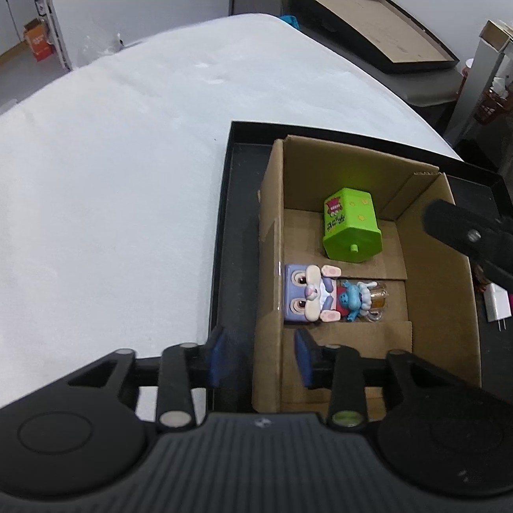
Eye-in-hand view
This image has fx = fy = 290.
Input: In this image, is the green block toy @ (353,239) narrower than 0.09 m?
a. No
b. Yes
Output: b. Yes
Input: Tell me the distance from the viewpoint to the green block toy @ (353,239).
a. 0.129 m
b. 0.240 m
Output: b. 0.240 m
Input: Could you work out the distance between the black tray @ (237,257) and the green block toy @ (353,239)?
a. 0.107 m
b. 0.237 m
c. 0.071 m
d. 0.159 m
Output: a. 0.107 m
